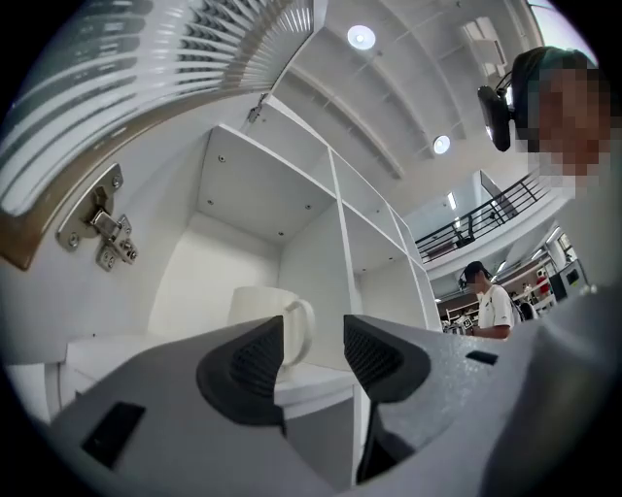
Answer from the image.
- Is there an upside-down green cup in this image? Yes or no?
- No.
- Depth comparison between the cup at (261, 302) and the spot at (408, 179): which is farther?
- The spot at (408, 179).
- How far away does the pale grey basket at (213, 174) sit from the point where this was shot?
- This image doesn't seem to have a pale grey basket in it.
